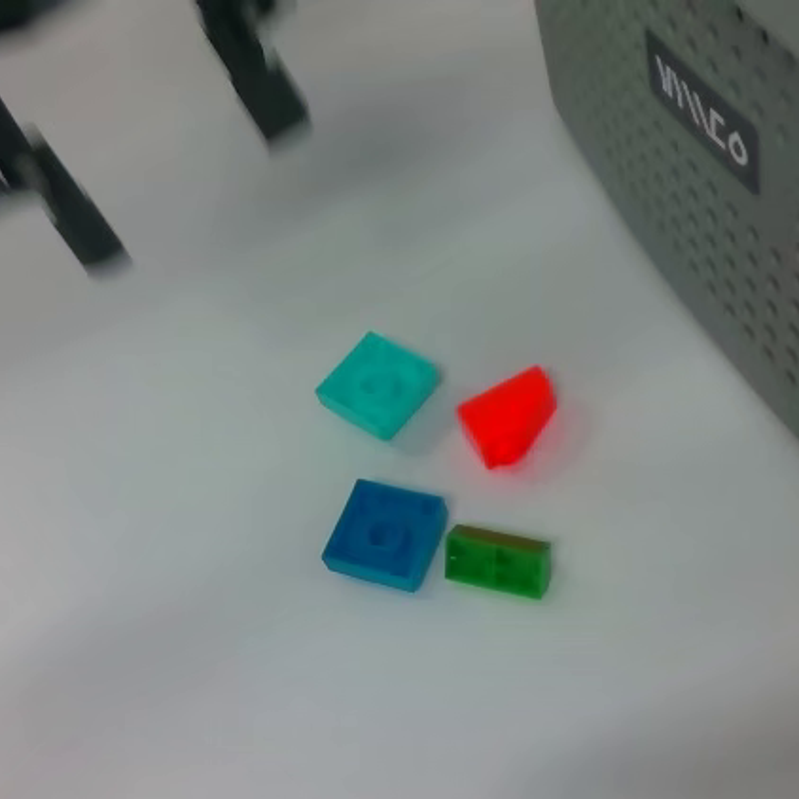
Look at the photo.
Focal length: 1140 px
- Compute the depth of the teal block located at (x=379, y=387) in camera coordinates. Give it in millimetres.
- The depth is 404 mm.
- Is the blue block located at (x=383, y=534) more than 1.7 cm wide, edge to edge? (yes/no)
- Yes
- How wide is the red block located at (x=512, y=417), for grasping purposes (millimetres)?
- roughly 23 mm
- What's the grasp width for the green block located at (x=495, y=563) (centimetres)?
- Roughly 1.8 cm.
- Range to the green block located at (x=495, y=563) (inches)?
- Roughly 13.9 in from the viewpoint.
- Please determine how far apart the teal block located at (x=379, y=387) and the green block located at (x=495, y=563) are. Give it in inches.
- It's about 3.3 in.
